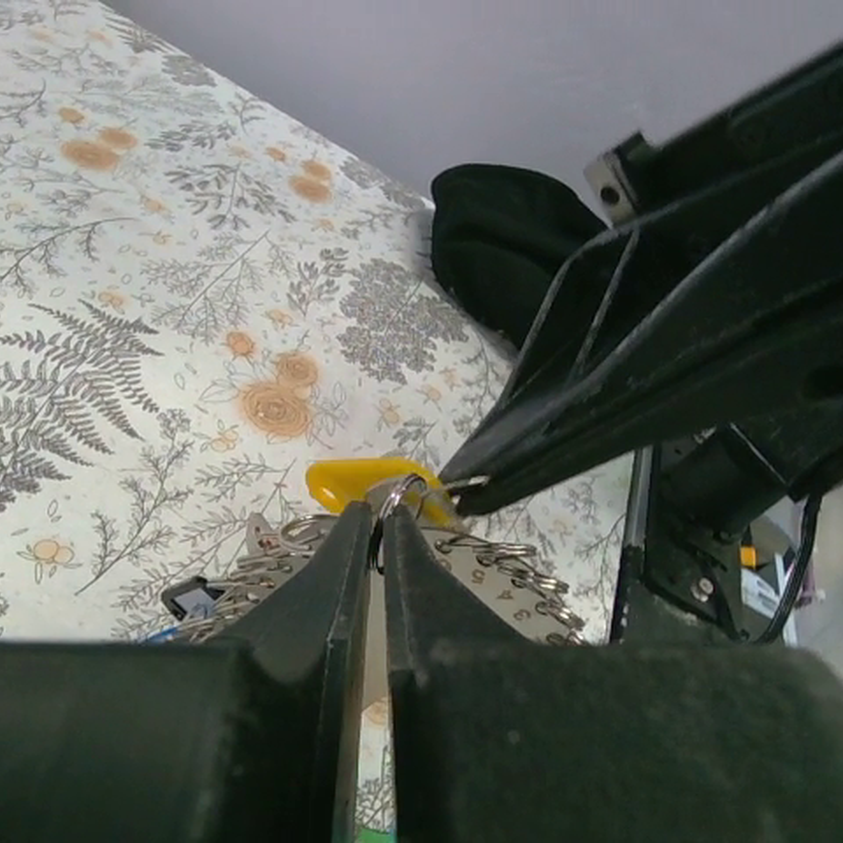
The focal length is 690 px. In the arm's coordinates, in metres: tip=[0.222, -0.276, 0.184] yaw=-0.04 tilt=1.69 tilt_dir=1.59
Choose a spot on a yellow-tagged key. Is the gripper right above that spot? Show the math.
Yellow-tagged key: at (338, 482)
Spot straight below the gripper: (205, 788)
Gap right in the image ~ -0.004 m
Gap up in the image ~ 0.022 m
Image right, in the arm's axes = (cos(yaw), sin(yaw)) = (cos(-0.04), sin(-0.04)) = (0.999, -0.040)
Image up, in the arm's axes = (-sin(yaw), cos(yaw)) = (0.040, 0.999)
Move = gap right * image right + gap up * image up = -0.004 * (0.999, -0.040) + 0.022 * (0.040, 0.999) = (-0.003, 0.022) m
Target = tip + move = (0.222, -0.276) + (-0.003, 0.022) = (0.219, -0.254) m
Distance to move = sqrt((-0.003)**2 + 0.022**2) = 0.022 m
Lined up (within 0.02 m)? 0.022 >= 0.02, so no
